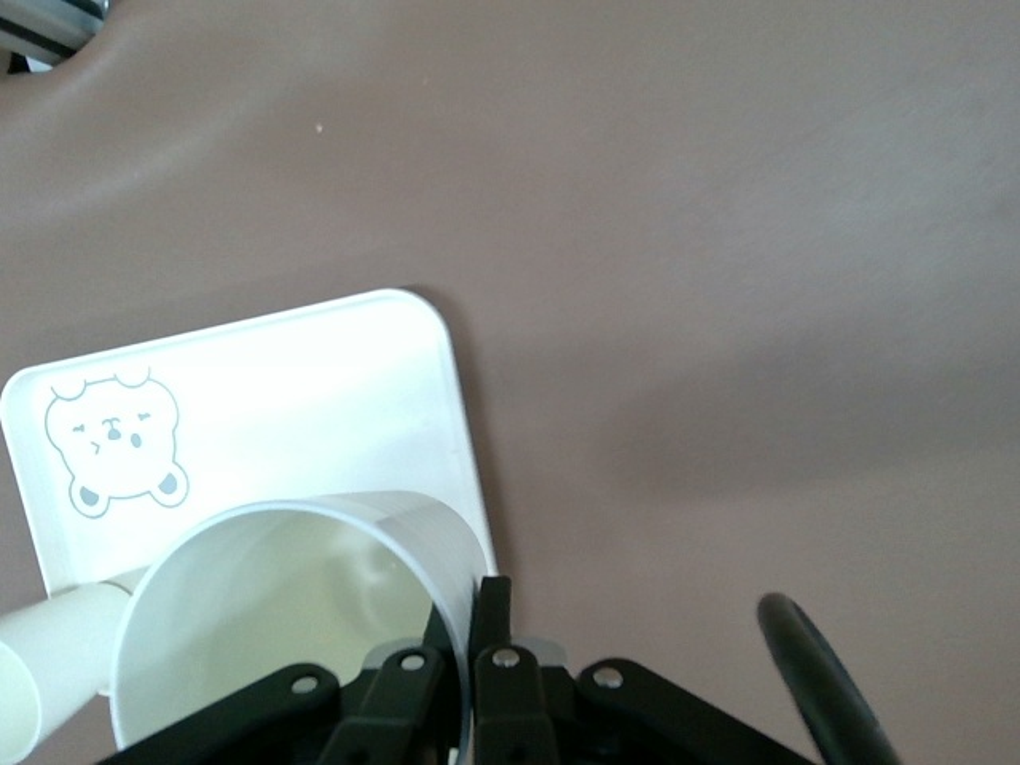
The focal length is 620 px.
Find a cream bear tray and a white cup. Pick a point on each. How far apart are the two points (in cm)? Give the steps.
Cream bear tray: at (136, 442), depth ~ 38.4 cm
White cup: at (274, 585), depth ~ 18.0 cm
Difference across the image ~ 16.8 cm
Depth difference = 38.4 - 18.0 = 20.4 cm
Distance = sqrt(difference across the image**2 + depth difference**2) = sqrt(16.8**2 + 20.4**2) = 26.4 cm
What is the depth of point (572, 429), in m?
0.326
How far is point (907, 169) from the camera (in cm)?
27.9
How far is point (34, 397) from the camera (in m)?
0.393
